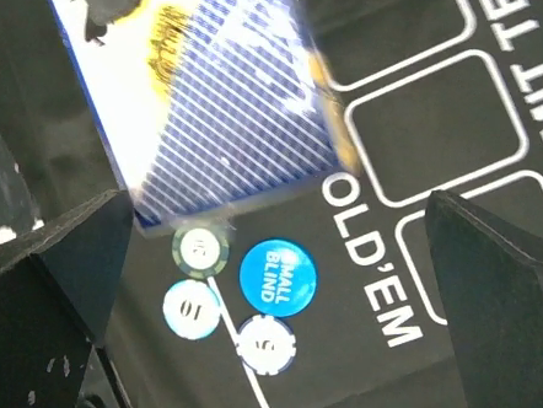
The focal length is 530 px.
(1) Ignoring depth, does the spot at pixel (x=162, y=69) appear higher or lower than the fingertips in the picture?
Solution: Higher
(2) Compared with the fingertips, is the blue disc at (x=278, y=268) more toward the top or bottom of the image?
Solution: Bottom
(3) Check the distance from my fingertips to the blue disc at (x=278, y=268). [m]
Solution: About 0.205 metres
